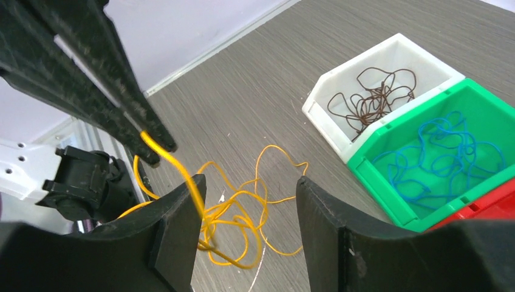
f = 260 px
Determine whether the white bin at (398,54) is positioned to the right of the gripper in the frame. (Y/N)
=> Y
Straight-line distance, gripper fingertips to the green plastic bin at (489,114)? No need to be exact.
=> Close to 0.34 metres.
By how much should the gripper move forward to bring its tips level with the white bin at (398,54)? No need to be exact.
=> Around 0.29 metres forward.
